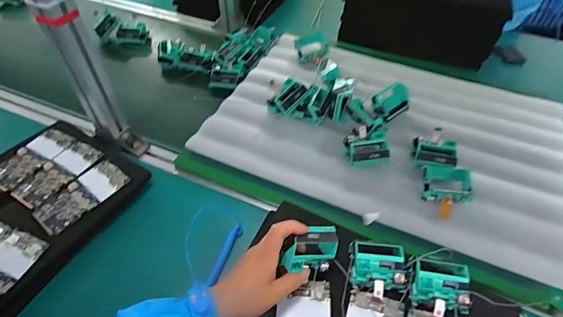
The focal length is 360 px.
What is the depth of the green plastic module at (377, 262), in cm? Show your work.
Opposite edges: (349, 271), (405, 271)
Physical span ≈ 7.4 cm
Apparent span = 405 - 349 = 56 px
Distance from the camera = focal length · physical span / apparent span = 360 · 7.4 / 56 = 47.6 cm
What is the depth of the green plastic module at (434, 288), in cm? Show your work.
Opposite edges: (408, 296), (470, 296)
Physical span ≈ 7.9 cm
Apparent span = 470 - 408 = 62 px
Distance from the camera = focal length · physical span / apparent span = 360 · 7.9 / 62 = 45.9 cm
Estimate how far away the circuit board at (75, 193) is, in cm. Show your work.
Opposite edges: (40, 225), (119, 168)
Physical span ≈ 15.0 cm
Apparent span = √((119 - 40)² + (225 - 168)²) = 97 px
Distance from the camera = focal length · physical span / apparent span = 360 · 15.0 / 97 = 55.7 cm
